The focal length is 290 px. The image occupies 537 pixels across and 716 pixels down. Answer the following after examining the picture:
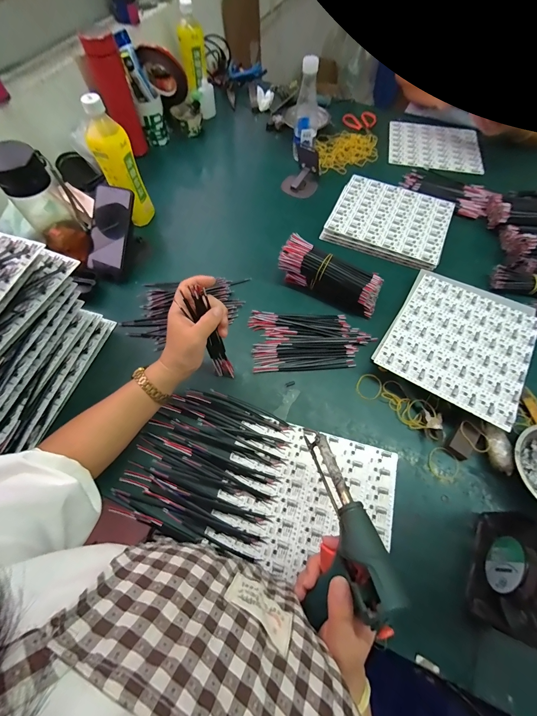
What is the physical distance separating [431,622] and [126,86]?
1.121m

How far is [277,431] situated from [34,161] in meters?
0.554

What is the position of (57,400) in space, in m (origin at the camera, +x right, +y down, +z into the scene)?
(-0.333, 0.068, 0.463)

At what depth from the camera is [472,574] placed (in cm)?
37.2

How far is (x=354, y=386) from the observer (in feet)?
1.610

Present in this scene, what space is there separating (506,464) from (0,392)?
27.41 inches

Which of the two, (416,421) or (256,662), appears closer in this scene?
(256,662)

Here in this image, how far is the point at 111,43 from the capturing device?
0.599m

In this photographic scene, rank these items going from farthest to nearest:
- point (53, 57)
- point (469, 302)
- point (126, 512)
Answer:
1. point (53, 57)
2. point (469, 302)
3. point (126, 512)

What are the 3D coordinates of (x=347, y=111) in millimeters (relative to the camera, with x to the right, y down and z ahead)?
(246, -772, 917)

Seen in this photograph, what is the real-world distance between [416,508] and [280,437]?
8.44 inches

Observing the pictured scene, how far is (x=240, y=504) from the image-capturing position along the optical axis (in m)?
0.408

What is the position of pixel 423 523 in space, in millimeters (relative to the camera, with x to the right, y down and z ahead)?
(214, 229, 405)

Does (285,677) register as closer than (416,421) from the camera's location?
Yes

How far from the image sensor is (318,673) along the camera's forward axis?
0.711 ft

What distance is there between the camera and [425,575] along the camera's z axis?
372 mm

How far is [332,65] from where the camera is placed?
5.360 ft

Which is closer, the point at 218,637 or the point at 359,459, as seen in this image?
the point at 218,637

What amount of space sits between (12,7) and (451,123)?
3.551 feet

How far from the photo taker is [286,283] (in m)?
0.597

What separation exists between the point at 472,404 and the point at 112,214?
806 millimetres

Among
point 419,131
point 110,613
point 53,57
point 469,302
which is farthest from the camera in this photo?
point 419,131

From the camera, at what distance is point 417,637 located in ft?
1.131
